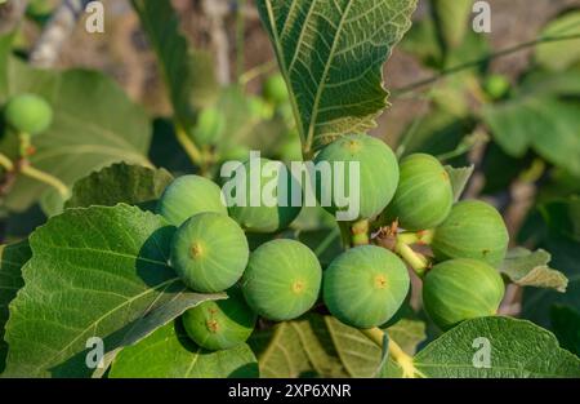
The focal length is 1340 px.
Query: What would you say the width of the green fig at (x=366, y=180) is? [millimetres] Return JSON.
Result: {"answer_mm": 35}
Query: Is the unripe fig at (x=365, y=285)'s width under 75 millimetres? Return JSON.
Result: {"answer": true}
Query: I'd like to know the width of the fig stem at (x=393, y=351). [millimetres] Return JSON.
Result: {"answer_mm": 6}
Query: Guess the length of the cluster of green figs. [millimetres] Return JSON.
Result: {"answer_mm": 141}
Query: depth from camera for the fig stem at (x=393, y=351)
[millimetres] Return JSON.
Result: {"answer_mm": 576}
